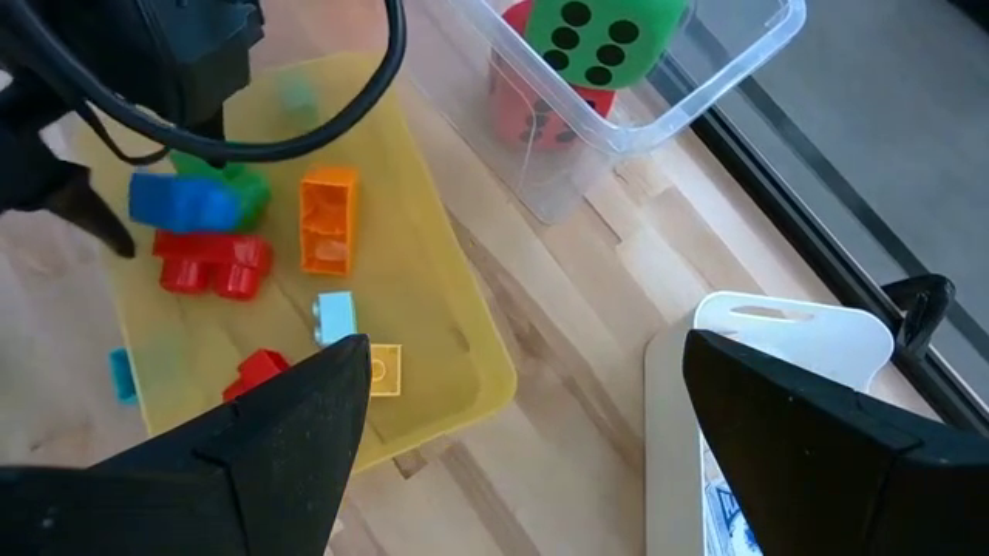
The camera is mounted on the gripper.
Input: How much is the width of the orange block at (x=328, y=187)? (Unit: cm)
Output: Probably around 3.3 cm.
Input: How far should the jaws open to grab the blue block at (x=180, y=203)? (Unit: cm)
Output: My estimate is 3.3 cm.
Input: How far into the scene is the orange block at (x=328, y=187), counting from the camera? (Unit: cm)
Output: It's 31.8 cm away.
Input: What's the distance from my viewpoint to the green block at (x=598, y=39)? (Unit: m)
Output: Around 0.291 m.
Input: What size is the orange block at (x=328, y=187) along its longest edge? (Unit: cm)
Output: It's 7.0 cm long.
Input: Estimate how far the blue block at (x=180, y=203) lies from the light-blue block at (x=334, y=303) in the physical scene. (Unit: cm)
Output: It's about 10.7 cm.
